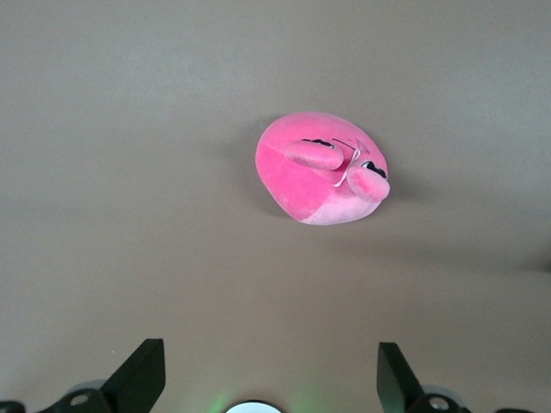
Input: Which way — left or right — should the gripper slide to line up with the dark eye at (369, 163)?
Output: right
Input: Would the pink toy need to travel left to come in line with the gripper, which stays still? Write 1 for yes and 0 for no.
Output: 1
